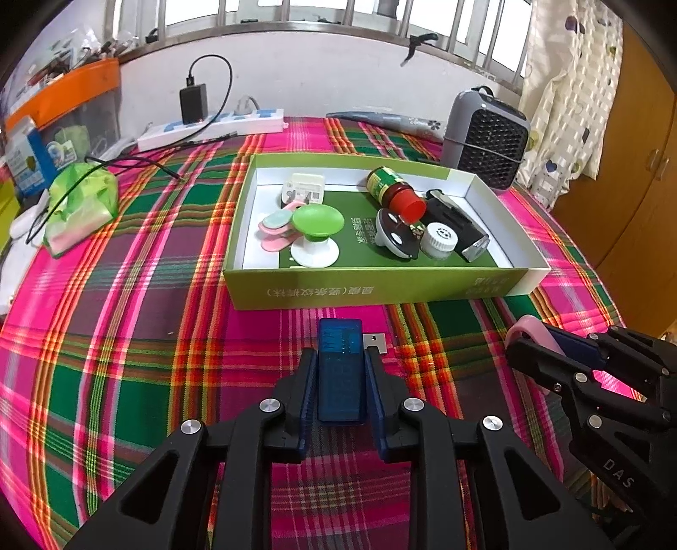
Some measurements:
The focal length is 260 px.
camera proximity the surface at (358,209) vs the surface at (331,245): surface at (331,245)
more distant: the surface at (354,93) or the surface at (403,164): surface at (354,93)
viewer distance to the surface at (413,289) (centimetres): 15
